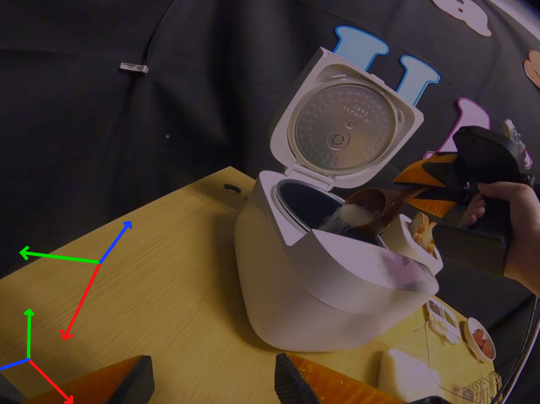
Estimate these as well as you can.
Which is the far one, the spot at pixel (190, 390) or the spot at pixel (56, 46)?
The spot at pixel (56, 46).
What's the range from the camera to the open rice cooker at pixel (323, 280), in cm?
25.8 centimeters.
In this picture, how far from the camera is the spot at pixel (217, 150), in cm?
86.1 centimeters.
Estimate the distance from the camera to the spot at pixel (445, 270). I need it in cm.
80.5 centimeters.
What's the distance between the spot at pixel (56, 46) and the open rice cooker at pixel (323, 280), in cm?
76.5 centimeters.
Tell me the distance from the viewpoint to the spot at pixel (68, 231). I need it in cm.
78.0 centimeters.
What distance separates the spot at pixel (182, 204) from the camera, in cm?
56.8 centimeters.
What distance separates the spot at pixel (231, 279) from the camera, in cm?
42.8 centimeters.
